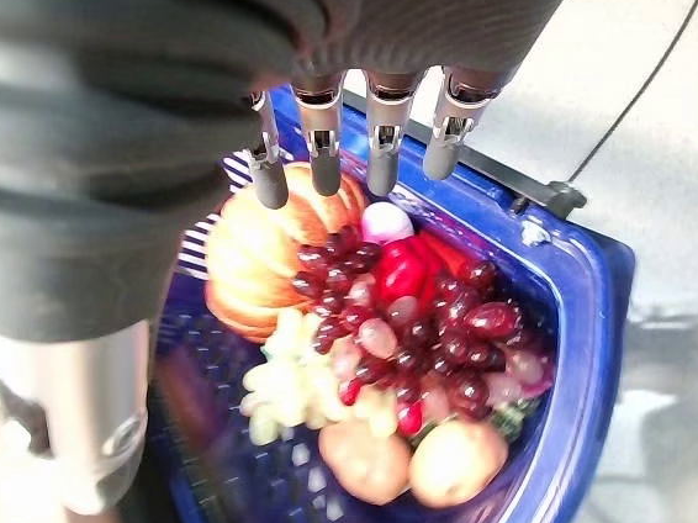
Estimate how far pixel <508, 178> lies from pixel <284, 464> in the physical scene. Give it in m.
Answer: around 0.298 m
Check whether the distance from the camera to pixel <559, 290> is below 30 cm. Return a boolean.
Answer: true
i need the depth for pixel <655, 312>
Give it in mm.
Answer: around 454 mm
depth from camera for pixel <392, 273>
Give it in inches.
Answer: around 13.8 in
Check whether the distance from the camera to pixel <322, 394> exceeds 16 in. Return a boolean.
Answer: false
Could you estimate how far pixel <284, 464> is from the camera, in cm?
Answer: around 34.5 cm
